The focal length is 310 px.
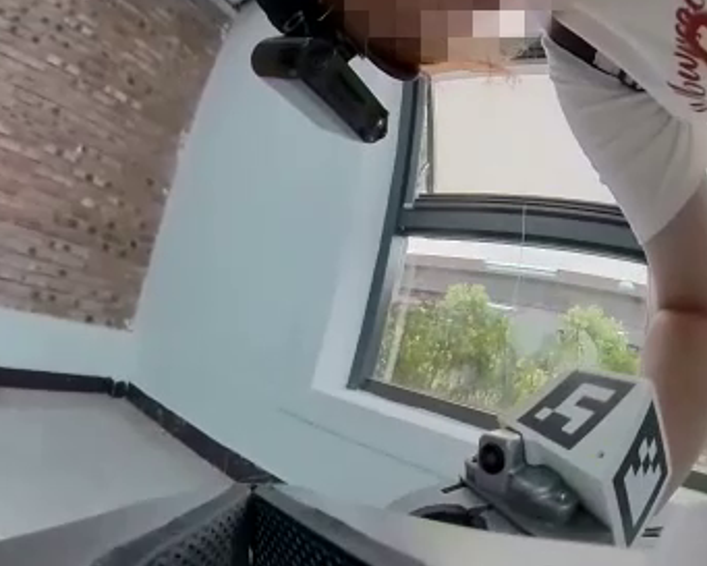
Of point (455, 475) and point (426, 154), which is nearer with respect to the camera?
point (455, 475)

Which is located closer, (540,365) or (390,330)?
(540,365)

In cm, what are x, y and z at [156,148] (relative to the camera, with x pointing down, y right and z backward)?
(-78.7, -101.8, -144.3)

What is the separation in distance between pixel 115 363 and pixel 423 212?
1.603 meters

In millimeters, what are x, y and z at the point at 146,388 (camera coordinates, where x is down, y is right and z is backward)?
(489, -947, -1178)

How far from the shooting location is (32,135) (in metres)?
0.853

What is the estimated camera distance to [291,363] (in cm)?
91.2

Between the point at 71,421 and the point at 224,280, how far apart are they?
0.823m

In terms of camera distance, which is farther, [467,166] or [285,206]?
[467,166]

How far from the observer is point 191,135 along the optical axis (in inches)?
63.51

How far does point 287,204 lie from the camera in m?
1.107

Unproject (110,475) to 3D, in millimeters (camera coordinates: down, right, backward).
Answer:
(532, -637, -579)

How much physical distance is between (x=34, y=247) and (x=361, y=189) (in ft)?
4.536

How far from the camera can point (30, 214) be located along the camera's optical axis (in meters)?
0.880

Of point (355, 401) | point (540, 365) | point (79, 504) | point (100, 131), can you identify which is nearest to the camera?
point (79, 504)

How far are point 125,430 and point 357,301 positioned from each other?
1.011 metres

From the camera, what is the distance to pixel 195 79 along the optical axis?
1632 mm

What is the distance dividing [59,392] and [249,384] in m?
0.979

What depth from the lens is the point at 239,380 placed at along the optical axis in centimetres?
97.3

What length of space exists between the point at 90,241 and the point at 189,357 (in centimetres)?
79.0

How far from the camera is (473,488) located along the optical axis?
0.523ft

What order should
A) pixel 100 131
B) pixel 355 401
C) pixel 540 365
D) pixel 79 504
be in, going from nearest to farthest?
pixel 79 504, pixel 355 401, pixel 540 365, pixel 100 131

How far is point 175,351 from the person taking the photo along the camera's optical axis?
1166 mm
